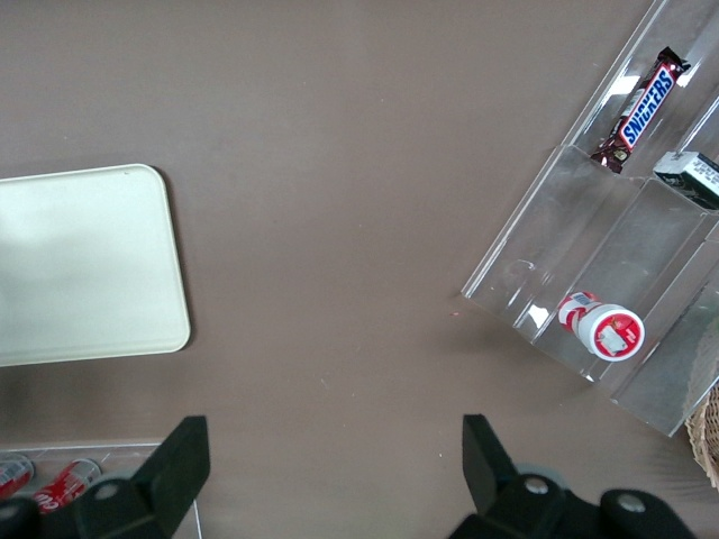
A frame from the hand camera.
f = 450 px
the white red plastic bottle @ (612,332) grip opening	5 cm
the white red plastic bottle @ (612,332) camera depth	39 cm
